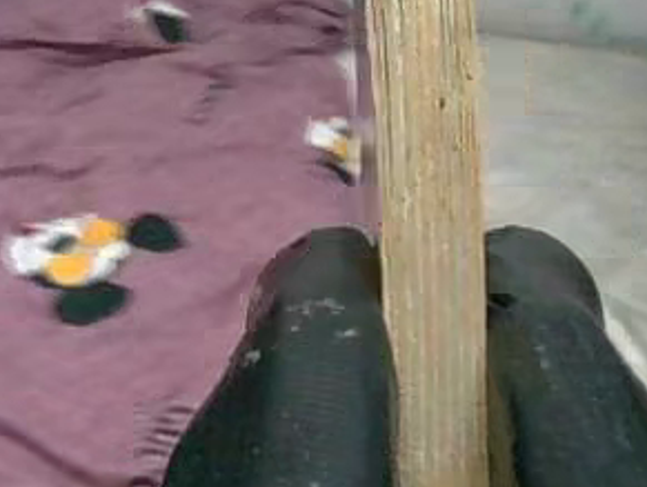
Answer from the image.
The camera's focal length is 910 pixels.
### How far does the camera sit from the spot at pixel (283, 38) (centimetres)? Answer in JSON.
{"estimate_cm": 108.7}

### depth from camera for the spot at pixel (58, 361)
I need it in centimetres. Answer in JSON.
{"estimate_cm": 61.5}

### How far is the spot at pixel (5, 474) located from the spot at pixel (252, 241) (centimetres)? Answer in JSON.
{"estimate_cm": 29.2}

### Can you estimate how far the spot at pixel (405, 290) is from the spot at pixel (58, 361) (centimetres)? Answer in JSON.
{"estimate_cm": 57.4}

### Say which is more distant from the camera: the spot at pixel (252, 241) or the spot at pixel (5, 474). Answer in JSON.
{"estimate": "spot at pixel (252, 241)"}

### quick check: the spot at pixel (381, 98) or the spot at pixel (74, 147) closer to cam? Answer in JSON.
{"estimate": "spot at pixel (381, 98)"}

